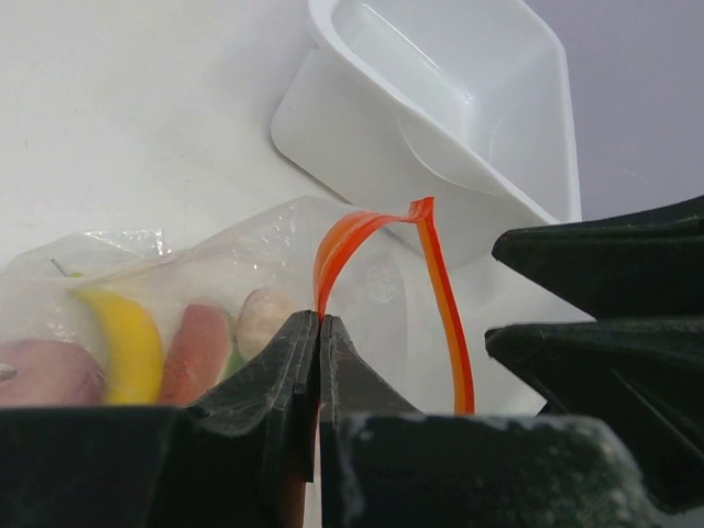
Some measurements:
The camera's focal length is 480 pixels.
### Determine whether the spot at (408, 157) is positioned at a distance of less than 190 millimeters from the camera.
No

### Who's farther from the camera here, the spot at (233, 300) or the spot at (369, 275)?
The spot at (369, 275)

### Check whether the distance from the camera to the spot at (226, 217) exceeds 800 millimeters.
No

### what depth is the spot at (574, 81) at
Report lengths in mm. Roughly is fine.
715 millimeters

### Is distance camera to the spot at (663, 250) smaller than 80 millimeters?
No

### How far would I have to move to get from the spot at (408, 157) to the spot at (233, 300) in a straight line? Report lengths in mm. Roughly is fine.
190 millimeters

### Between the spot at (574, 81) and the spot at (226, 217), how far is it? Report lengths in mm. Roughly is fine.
583 millimeters

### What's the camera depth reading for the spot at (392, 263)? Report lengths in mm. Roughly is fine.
493 millimeters

